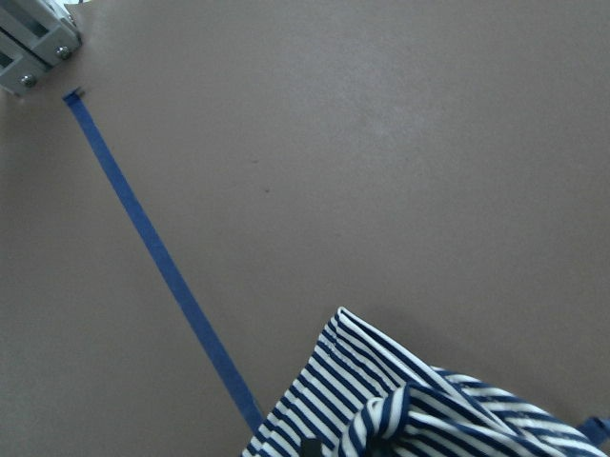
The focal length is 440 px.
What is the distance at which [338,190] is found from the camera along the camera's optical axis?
249mm

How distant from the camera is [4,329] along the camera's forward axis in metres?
0.281

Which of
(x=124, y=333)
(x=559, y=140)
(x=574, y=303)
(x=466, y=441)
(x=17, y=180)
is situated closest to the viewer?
(x=466, y=441)

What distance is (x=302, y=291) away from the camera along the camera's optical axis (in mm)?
238

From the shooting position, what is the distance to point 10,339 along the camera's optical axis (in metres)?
0.278

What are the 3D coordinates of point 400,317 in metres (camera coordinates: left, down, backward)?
(-0.048, 0.046, -0.222)

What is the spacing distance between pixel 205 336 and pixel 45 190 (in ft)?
0.533

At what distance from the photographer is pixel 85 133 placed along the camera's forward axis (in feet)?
1.013

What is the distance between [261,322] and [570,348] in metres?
0.149

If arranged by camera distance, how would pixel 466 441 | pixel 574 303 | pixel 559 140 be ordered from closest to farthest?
1. pixel 466 441
2. pixel 574 303
3. pixel 559 140

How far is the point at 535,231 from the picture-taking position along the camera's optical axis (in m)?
0.217

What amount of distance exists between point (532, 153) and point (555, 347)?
9.7 cm

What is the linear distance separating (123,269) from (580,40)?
11.51 inches

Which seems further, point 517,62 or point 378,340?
point 517,62

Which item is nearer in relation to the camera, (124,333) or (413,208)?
(413,208)

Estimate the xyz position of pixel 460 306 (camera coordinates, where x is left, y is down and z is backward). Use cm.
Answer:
(-7.6, 3.9, -21.6)

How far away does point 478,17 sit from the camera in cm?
25.7

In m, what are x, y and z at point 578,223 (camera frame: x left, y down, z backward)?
(-0.132, -0.002, -0.213)

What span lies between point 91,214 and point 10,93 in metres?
0.137

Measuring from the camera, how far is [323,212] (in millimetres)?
248

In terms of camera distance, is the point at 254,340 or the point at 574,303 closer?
the point at 574,303

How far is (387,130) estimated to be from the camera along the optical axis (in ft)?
0.825

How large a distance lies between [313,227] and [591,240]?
0.450 ft
